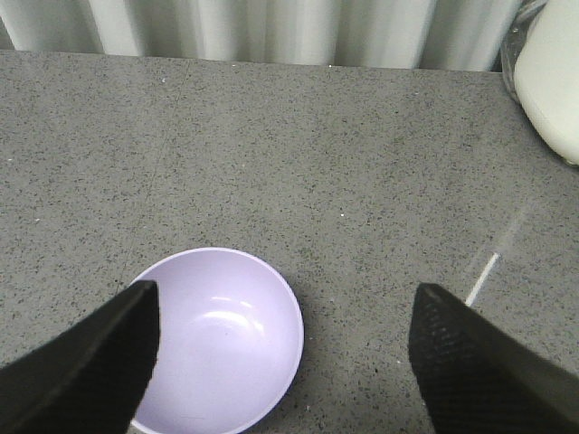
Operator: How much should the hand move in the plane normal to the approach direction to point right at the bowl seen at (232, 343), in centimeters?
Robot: left by 4.2 centimeters, down by 15.5 centimeters
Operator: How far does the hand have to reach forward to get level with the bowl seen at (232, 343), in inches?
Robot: 7.2 inches
